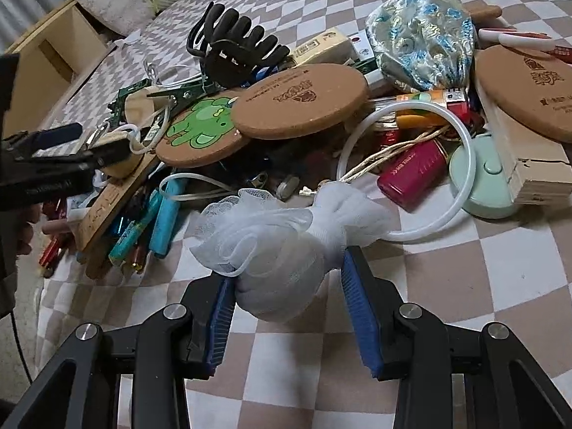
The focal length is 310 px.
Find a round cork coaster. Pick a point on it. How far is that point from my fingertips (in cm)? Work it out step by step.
Where the fingertips would meet: pixel (294, 261), depth ≈ 12.9 cm
Round cork coaster: pixel (301, 100), depth ≈ 18.6 cm
Forward = object depth - fingertip depth = 18.6 - 12.9 = 5.7 cm
Right of the fingertips ≈ 0.5 cm
Down from the fingertips ≈ -8.4 cm
Straight-line distance = √(forward² + right² + down²) = √(5.7² + 0.5² + (-8.4)²) = 10.2 cm
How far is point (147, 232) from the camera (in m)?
0.234
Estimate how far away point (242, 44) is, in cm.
23.7
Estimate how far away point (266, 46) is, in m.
0.251
